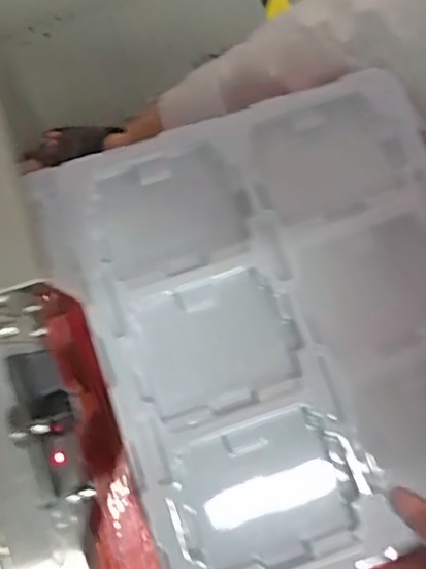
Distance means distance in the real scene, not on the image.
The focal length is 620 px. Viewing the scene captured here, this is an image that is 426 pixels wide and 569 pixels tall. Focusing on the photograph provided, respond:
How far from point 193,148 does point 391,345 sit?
198mm

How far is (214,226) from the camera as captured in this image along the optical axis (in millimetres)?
452

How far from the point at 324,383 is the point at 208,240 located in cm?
12.6

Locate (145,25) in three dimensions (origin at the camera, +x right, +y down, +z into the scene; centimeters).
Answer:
(-11.1, -43.4, 98.7)

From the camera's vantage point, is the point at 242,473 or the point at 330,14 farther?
the point at 330,14

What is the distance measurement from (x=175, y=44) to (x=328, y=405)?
29.00 inches

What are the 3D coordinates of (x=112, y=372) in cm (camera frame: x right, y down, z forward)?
(-6.9, 5.9, 43.1)

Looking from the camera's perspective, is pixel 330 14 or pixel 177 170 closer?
pixel 177 170

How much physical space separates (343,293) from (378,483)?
12.4 cm

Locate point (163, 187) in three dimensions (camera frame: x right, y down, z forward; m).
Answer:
(-0.037, -0.072, 0.453)

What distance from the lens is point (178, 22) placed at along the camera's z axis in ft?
3.248

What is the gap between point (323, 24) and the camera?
49.7cm

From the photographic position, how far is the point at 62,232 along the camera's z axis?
0.436m

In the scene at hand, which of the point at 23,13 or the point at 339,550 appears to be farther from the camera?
the point at 23,13

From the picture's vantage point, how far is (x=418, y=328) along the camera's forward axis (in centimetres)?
46.0

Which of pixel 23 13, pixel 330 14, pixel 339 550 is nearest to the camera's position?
pixel 339 550

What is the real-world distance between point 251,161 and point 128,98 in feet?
1.857

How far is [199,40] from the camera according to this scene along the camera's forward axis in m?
0.992

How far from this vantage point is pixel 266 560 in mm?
433

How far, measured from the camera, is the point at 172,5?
39.26 inches

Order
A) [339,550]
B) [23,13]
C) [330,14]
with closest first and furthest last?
[339,550]
[330,14]
[23,13]

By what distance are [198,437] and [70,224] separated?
0.562 ft

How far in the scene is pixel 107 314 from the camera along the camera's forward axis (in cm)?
43.4
